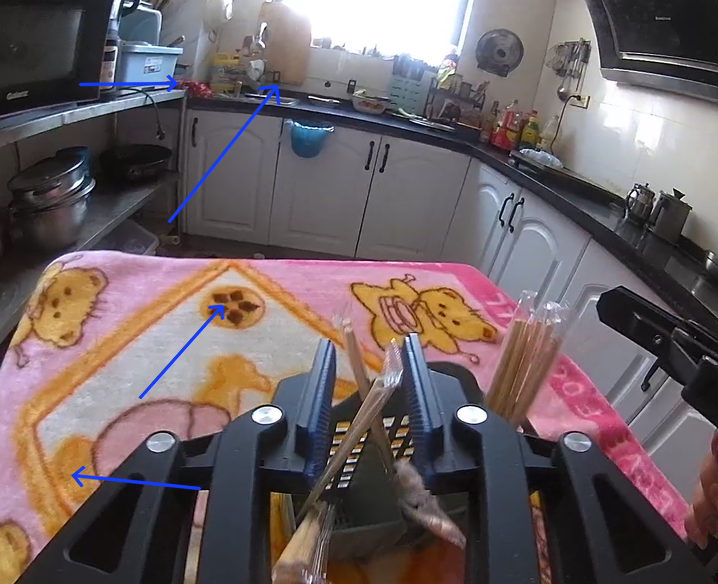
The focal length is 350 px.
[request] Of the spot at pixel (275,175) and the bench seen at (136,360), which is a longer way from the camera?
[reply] The spot at pixel (275,175)
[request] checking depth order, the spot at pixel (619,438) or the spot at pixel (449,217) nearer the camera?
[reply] The spot at pixel (619,438)
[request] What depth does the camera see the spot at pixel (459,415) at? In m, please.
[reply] 0.08 m
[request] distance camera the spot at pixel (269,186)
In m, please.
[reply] 1.41 m
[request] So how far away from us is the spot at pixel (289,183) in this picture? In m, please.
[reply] 1.41 m
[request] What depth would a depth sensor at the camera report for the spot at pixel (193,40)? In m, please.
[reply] 1.20 m
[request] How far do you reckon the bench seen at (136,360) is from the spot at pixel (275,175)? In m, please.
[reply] 1.20 m
